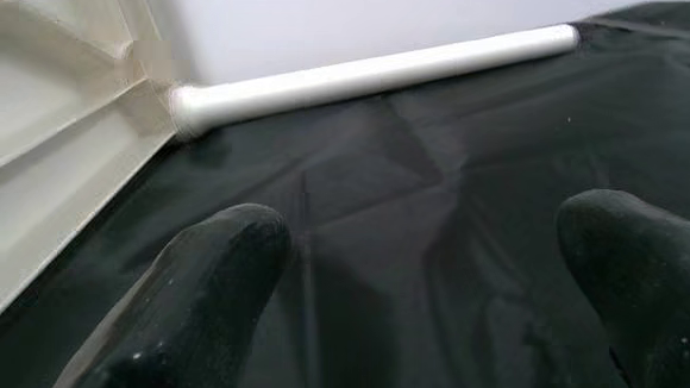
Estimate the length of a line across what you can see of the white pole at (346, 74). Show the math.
Real span ≈ 42.0 cm
Edge pixels: (173, 114), (566, 25)
Apparent span = √((566 − 173)² + (114 − 25)²) = 403 px
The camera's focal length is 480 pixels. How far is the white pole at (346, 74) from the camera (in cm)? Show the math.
Distance = focal length × real span / apparent span = 480 × 42.0 / 403 = 50.0 cm
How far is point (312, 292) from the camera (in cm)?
20.8
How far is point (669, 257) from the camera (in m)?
0.069
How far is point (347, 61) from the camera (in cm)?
50.8
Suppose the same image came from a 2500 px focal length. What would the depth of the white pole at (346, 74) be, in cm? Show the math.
Distance = focal length × real span / apparent span = 2500 × 42.0 / 403 = 260.5 cm
